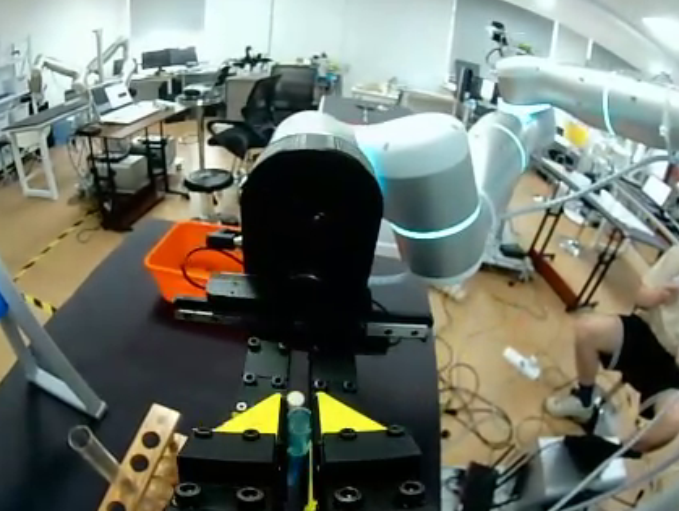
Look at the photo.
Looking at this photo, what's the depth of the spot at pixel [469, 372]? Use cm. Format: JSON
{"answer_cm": 148.5}
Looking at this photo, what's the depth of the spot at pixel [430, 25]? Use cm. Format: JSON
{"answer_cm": 402.3}
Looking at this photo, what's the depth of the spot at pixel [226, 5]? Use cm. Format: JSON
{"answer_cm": 401.9}
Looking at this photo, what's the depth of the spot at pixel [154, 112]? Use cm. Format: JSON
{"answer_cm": 184.0}
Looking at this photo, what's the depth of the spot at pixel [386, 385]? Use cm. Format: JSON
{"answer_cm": 49.9}
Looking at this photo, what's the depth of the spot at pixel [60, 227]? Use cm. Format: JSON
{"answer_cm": 192.8}
